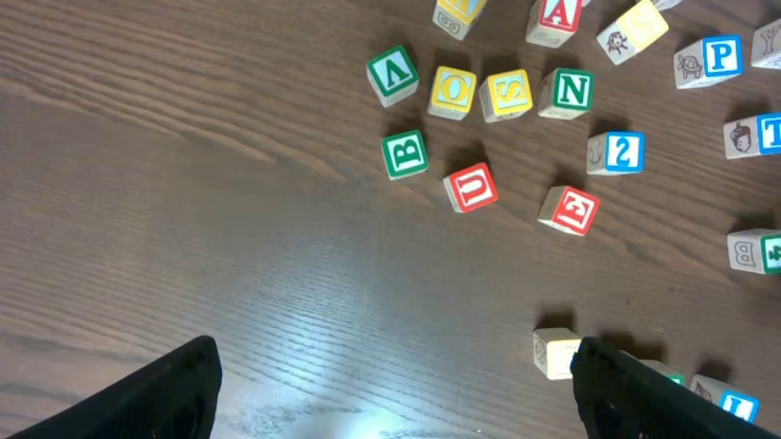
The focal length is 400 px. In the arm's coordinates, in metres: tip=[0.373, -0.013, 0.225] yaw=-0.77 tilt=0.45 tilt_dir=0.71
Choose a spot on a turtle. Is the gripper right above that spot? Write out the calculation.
Turtle: pixel (690, 66)
Spot straight below the gripper: (378, 258)
Error right in the image ≈ 0.245 m
Error up in the image ≈ 0.157 m
Image right, in the arm's axes = (cos(yaw), sin(yaw)) = (cos(-0.77), sin(-0.77)) = (0.718, -0.696)
Image up, in the arm's axes = (-sin(yaw), cos(yaw)) = (0.696, 0.718)
Move = error right * image right + error up * image up = 0.245 * (0.718, -0.696) + 0.157 * (0.696, 0.718) = (0.285, -0.058) m
Goal = tip + move = (0.373, -0.013) + (0.285, -0.058) = (0.658, -0.071) m
Distance to move = sqrt(0.285^2 + (-0.058)^2) = 0.291 m
Lined up (within 0.02 m)? 0.291 >= 0.02, so no
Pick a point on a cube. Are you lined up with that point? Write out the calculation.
Cube: pixel (505, 90)
Spot straight below the gripper: (378, 258)
Error right in the image ≈ 0.093 m
Error up in the image ≈ 0.130 m
Image right, in the arm's axes = (cos(yaw), sin(yaw)) = (cos(-0.77), sin(-0.77)) = (0.718, -0.696)
Image up, in the arm's axes = (-sin(yaw), cos(yaw)) = (0.696, 0.718)
Move = error right * image right + error up * image up = 0.093 * (0.718, -0.696) + 0.130 * (0.696, 0.718) = (0.157, 0.029) m
Goal = tip + move = (0.373, -0.013) + (0.157, 0.029) = (0.530, 0.016) m
Distance to move = sqrt(0.157^2 + 0.029^2) = 0.160 m
Lined up (within 0.02 m)? 0.160 >= 0.02, so no
